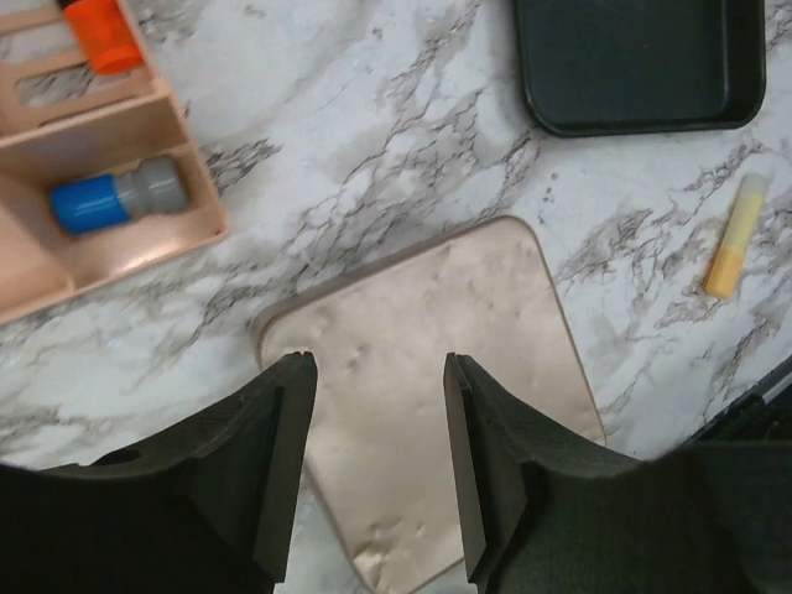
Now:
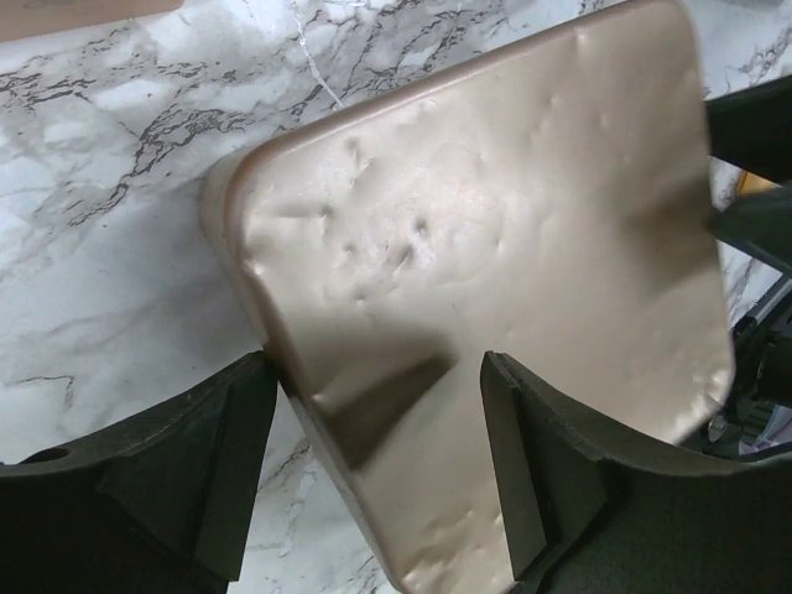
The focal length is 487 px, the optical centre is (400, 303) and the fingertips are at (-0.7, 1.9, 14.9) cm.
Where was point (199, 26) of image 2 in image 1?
[237, 244]
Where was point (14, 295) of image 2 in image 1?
[144, 391]
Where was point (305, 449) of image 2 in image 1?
[305, 486]
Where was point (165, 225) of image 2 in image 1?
[220, 350]
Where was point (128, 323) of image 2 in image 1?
[200, 404]
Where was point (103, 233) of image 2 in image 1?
[187, 356]
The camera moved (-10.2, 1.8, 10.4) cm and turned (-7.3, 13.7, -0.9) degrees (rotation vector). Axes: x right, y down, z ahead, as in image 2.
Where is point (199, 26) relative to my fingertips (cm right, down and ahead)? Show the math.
In image 1: (237, 244)
Lens distortion: small
Without the rotation = (237, 244) rotated by (7.3, -13.7, 0.9) degrees = (88, 164)
Parallax in y = 164 − 26 = 138 px
Pixels from centre = 164 − 303 = -139 px
Depth = (focal length × move down − pixels from centre × move ahead) ÷ parallax = (487 × 1.8 − (-139) × 10.4) ÷ 138 = (876.6 − (-1445.6)) ÷ 138 = 2322.2 ÷ 138 = 16.8 cm
Right of the camera ≈ -7.1 cm
Down from the camera ≈ -9.6 cm
Offset = (right, down, depth) − fingertips = (-7.1, -9.6, 16.8) − (-0.7, 1.9, 14.9) = (-6.4, -11.5, 1.9) cm
Between the fingers? no
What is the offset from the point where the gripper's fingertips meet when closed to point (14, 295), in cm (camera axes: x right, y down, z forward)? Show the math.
In image 1: (144, 391)
Lens distortion: small
Without the rotation = (144, 391) rotated by (7.3, -13.7, 0.9) degrees = (-25, 332)
Parallax in x = -25 − 14 = -39 px
Pixels from centre = -25 − 400 = -425 px
Depth = (focal length × move right − pixels from centre × move ahead) ÷ parallax = (487 × (-10.2) − (-425) × 10.4) ÷ (-39) = (-4967.4 − (-4420)) ÷ (-39) = -547.4 ÷ (-39) = 14.0 cm
Right of the camera ≈ -11.3 cm
Down from the camera ≈ -0.2 cm
Offset = (right, down, depth) − fingertips = (-11.3, -0.2, 14.0) − (-0.7, 1.9, 14.9) = (-10.6, -2.1, -0.9) cm
Between the fingers? no
